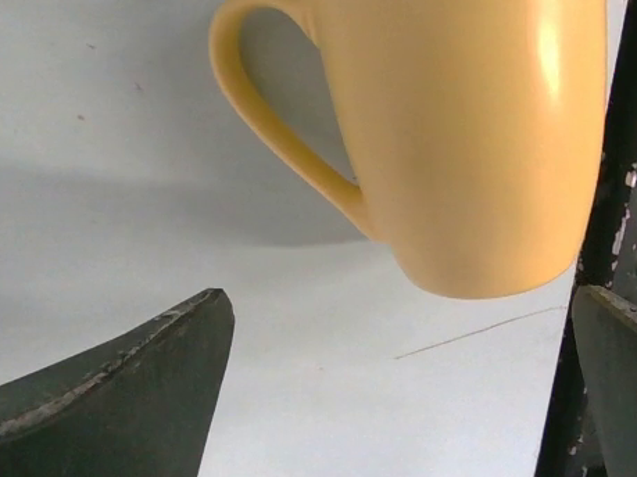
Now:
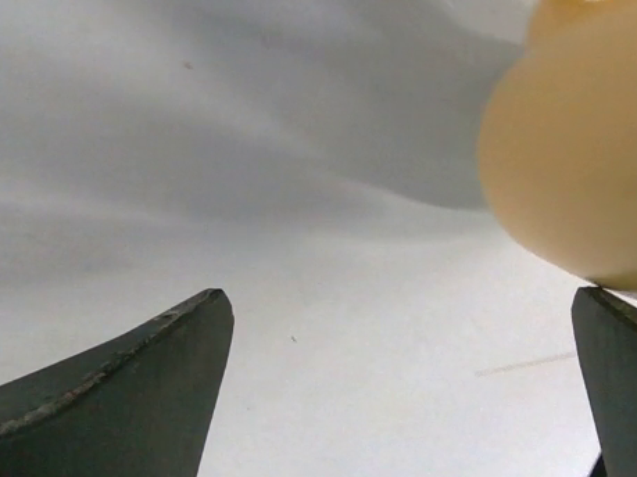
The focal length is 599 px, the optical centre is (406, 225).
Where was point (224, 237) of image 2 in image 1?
[135, 261]
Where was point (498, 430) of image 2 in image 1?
[432, 412]
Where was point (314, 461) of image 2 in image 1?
[260, 461]
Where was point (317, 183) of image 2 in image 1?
[205, 204]
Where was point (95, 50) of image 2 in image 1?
[3, 124]
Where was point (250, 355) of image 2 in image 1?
hidden
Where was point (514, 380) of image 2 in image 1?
[433, 361]
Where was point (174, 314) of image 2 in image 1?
on the gripper
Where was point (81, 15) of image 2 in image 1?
out of view
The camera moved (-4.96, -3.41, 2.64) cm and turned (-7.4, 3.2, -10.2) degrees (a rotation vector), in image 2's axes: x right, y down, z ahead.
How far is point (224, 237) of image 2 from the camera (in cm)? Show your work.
Same point in image 1: (135, 261)
Lens distortion: small
Corrected for the turn = (135, 261) rotated by (7.4, -3.2, 10.2) degrees = (97, 131)
Parallax in x = 97 - 224 = -127 px
Pixels from centre = 97 - 406 = -309 px
Depth = (focal length * move right - pixels from centre * move ahead) / parallax = (599 * (-4.96) - (-309) * 2.64) / (-127) = (-2971.04 - (-815.76)) / (-127) = -2155.28 / (-127) = 17.0 cm
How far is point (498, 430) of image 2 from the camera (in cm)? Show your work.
Same point in image 1: (432, 412)
Lens distortion: small
Corrected for the turn = (432, 412) rotated by (7.4, -3.2, 10.2) degrees = (373, 329)
Parallax in x = 373 - 498 = -125 px
Pixels from centre = 373 - 406 = -33 px
Depth = (focal length * move right - pixels from centre * move ahead) / parallax = (599 * (-4.96) - (-33) * 2.64) / (-125) = (-2971.04 - (-87.12)) / (-125) = -2883.92 / (-125) = 23.1 cm
